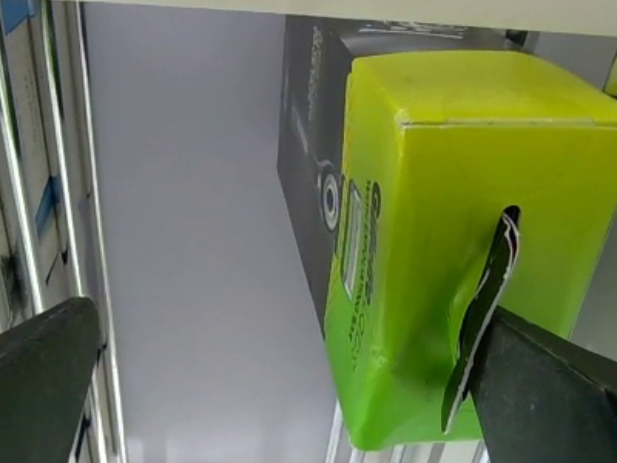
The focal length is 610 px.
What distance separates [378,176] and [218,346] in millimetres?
307

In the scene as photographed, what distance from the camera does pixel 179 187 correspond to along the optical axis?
348 millimetres

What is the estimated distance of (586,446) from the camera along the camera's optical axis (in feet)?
0.29

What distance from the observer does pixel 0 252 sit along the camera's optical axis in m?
0.20

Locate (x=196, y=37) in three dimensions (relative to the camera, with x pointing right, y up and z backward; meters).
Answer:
(-0.057, 0.098, -0.304)

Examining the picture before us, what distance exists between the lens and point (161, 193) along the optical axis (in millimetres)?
348

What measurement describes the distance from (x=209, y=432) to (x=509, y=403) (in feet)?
1.26

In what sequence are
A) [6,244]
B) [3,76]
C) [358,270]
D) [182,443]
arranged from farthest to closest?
[182,443] → [6,244] → [3,76] → [358,270]

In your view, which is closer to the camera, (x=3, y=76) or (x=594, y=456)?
(x=594, y=456)

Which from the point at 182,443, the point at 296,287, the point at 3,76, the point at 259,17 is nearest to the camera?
the point at 3,76

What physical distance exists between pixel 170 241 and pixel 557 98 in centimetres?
27.8

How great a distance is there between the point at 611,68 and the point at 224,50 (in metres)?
0.21

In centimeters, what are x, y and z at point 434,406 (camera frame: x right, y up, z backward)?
(3.2, -4.5, -15.8)

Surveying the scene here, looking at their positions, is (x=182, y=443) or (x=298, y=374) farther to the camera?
(x=182, y=443)

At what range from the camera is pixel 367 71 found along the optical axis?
13.9cm

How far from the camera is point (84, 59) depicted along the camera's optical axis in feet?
0.97

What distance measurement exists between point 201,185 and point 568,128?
25.5cm

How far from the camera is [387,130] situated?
12.5 cm

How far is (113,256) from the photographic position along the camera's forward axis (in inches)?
14.49

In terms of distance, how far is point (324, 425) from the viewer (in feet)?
1.54

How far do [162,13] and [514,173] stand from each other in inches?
8.95

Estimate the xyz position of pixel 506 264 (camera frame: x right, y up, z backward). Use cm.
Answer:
(4.0, -0.7, -12.5)
